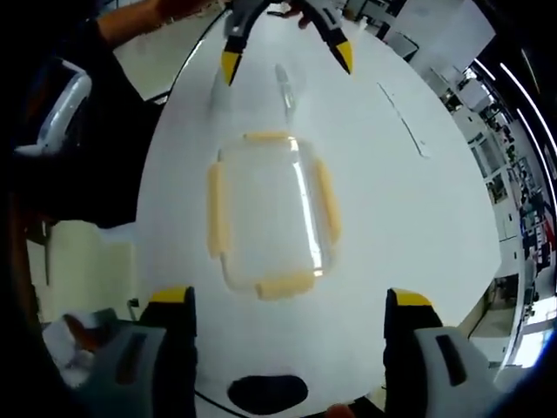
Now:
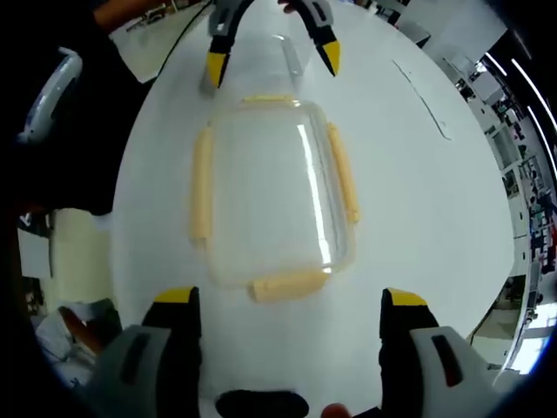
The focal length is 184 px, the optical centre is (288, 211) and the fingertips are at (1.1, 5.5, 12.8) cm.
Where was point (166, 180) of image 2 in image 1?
[185, 203]
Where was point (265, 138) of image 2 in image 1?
[265, 171]
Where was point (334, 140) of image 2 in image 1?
[321, 173]
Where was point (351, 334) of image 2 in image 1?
[338, 327]
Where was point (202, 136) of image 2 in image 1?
[214, 170]
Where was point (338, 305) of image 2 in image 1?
[325, 301]
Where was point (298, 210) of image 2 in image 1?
[294, 228]
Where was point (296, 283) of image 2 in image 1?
[292, 284]
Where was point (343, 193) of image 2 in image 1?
[327, 215]
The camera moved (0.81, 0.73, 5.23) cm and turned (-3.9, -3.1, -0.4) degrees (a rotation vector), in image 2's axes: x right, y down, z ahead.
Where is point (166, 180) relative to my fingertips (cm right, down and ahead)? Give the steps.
Same point in image 1: (185, 203)
Lens distortion: too large to triangulate
Depth by eye ≈ 16.0 cm
Right of the camera ≈ -12.7 cm
Down from the camera ≈ -3.2 cm
From the fingertips = (right, down, depth) − fingertips = (-12.7, -3.2, 16.0) − (1.1, 5.5, 12.8) = (-13.8, -8.7, 3.2) cm
Between the fingers? no
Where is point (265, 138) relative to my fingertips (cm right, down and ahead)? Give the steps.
Same point in image 1: (265, 171)
Lens distortion: too large to triangulate
Depth by eye ≈ 18.5 cm
Right of the camera ≈ -2.5 cm
Down from the camera ≈ -7.8 cm
From the fingertips = (right, down, depth) − fingertips = (-2.5, -7.8, 18.5) − (1.1, 5.5, 12.8) = (-3.6, -13.3, 5.7) cm
Between the fingers? no
